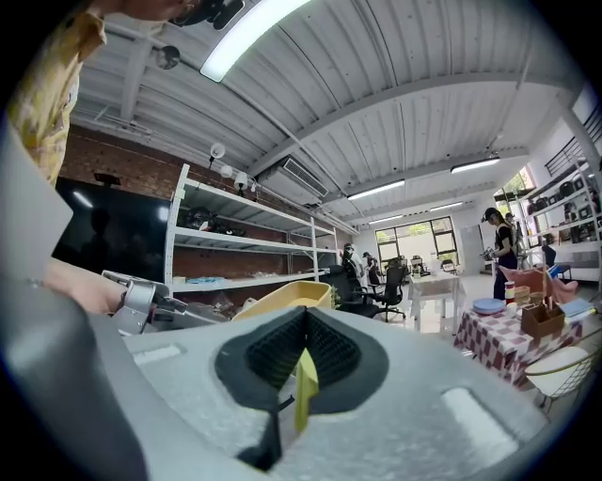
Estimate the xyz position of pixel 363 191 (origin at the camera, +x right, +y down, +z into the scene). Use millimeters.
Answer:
(1342, -1030, 2922)

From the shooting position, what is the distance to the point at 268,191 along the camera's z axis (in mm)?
2710

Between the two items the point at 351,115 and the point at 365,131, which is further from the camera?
the point at 365,131

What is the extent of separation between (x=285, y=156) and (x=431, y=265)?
6.409m

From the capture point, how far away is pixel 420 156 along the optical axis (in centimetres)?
215.3

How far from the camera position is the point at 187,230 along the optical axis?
98.9 cm

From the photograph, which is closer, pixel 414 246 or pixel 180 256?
pixel 180 256

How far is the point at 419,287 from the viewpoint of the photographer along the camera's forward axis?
153.9cm

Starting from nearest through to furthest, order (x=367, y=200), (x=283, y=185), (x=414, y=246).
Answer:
1. (x=283, y=185)
2. (x=367, y=200)
3. (x=414, y=246)

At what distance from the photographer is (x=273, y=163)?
2306 millimetres

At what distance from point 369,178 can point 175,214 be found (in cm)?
357.3

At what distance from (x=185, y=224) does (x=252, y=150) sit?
1.713m

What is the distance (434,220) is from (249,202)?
6808 mm

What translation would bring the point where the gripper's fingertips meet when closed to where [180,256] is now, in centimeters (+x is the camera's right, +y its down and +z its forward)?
(-149.3, 18.2, 131.8)

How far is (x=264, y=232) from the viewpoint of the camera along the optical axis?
8.521ft

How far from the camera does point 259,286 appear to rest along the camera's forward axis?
7.425 feet

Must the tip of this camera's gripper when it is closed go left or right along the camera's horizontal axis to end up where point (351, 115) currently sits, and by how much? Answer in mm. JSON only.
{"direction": "right", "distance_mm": 594}

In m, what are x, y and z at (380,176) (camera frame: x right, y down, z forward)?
(1.823, -1.448, 2.951)

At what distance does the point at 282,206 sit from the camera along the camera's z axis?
10.435 ft

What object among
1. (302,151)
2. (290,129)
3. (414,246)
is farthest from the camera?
(414,246)

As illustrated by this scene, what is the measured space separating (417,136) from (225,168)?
9.810 feet

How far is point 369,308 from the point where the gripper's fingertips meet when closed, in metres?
2.295

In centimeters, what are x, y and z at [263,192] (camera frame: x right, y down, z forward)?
(-78.0, -92.1, 274.1)

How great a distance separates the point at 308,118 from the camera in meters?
1.636

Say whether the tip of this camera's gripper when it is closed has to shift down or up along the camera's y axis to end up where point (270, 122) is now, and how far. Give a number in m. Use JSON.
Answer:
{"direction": "up", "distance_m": 1.677}

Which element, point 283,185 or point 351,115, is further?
point 283,185

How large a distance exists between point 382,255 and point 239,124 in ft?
20.693
